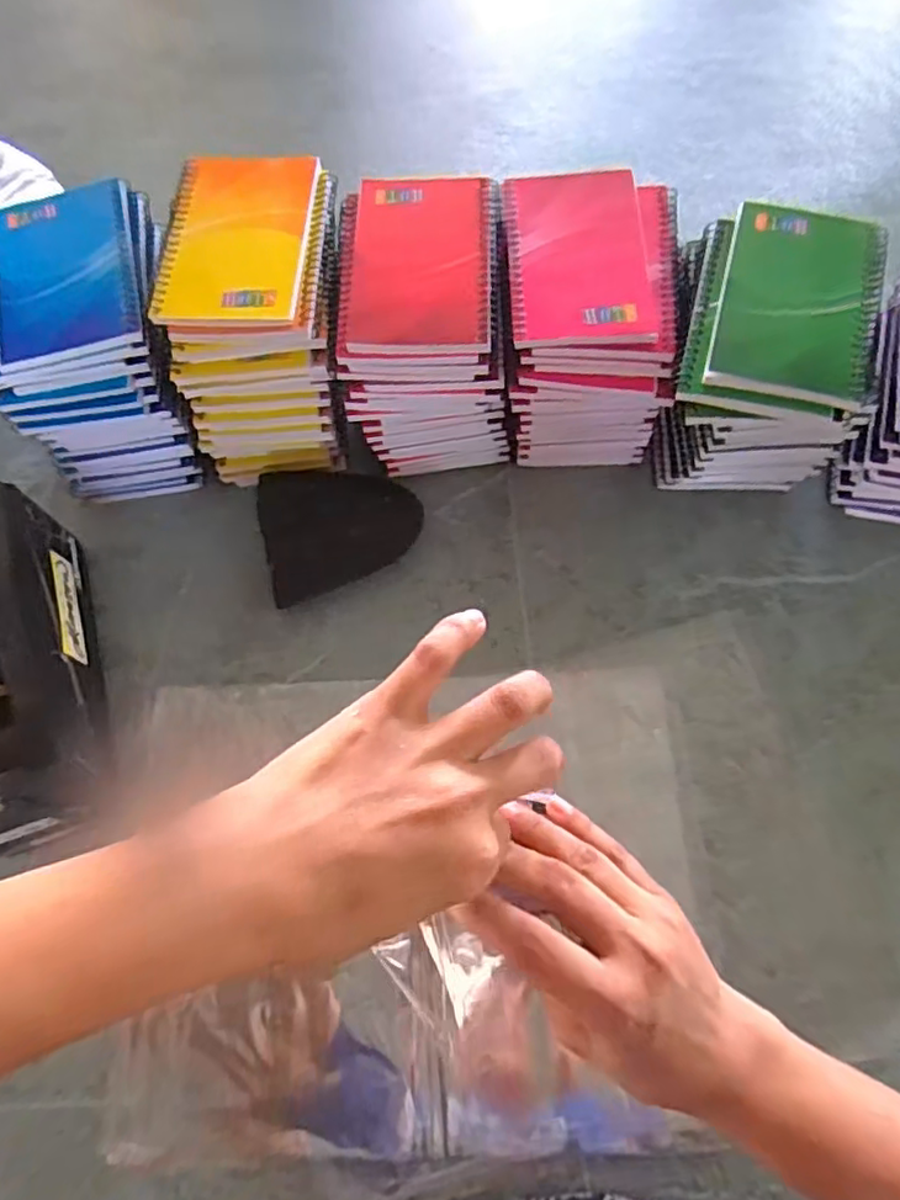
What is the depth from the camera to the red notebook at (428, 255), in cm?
41.8
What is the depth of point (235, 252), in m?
0.414
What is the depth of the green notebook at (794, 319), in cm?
38.4
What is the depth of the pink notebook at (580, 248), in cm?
42.1
